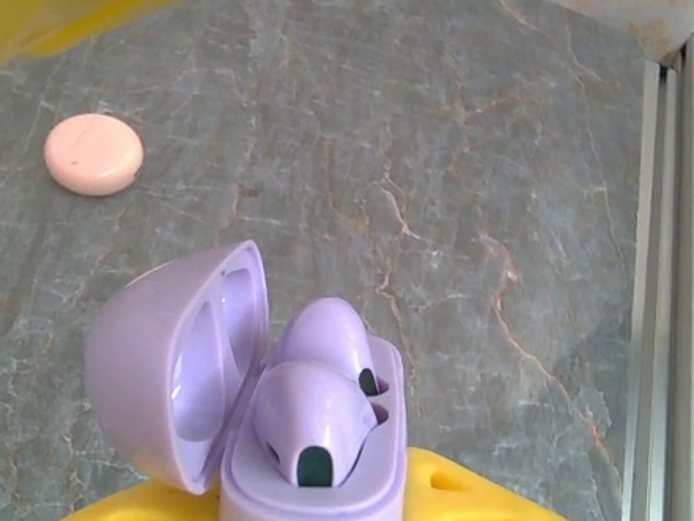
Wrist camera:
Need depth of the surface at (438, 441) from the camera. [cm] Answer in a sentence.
The camera is separated from the surface at (438, 441) by 29.1 cm.
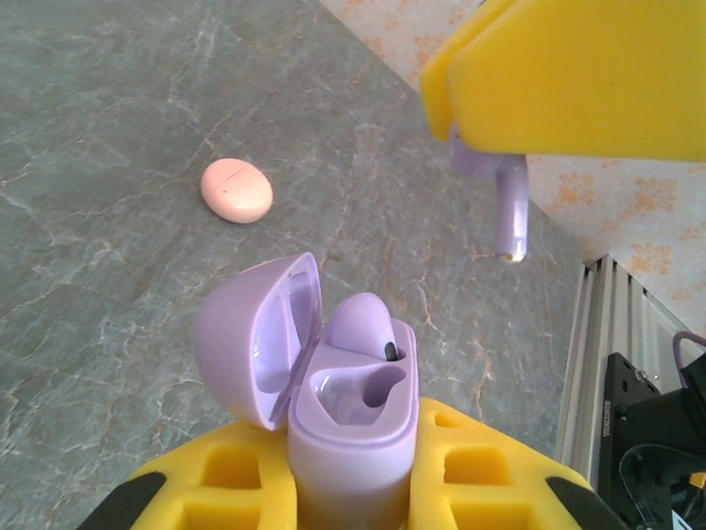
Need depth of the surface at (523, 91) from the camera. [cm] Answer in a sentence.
The camera is separated from the surface at (523, 91) by 6.4 cm.
